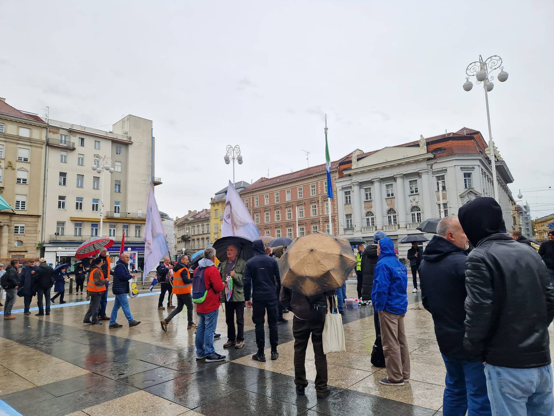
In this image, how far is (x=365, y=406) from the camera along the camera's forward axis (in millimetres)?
3975

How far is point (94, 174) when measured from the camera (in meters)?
47.0

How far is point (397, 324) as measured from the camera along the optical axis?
186 inches

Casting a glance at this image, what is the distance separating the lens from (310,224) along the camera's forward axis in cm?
5694

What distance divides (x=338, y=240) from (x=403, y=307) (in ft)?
3.98

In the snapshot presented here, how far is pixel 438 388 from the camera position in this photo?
4422 mm

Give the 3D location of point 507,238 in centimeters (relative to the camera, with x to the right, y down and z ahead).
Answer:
(151, 20, 236)

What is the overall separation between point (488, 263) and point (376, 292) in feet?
8.52

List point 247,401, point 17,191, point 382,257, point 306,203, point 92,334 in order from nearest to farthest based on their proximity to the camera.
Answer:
point 247,401
point 382,257
point 92,334
point 17,191
point 306,203

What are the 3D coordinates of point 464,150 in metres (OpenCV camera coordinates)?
(22.91, -7.05, 43.72)

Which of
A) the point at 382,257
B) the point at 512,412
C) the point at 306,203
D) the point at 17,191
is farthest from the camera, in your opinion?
the point at 306,203

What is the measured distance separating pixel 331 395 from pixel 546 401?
261 cm

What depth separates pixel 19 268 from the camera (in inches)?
923

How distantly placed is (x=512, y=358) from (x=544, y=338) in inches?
9.2

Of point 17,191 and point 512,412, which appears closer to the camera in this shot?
point 512,412

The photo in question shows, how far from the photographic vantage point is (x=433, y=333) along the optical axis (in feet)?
23.8

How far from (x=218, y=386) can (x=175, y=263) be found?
5183mm

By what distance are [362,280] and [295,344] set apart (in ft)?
14.8

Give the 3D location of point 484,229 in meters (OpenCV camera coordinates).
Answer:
(1.44, 0.15, 2.49)

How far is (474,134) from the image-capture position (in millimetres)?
48906

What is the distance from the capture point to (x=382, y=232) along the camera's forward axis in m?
6.15

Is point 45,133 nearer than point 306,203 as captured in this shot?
Yes

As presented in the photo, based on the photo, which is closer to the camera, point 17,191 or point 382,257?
point 382,257
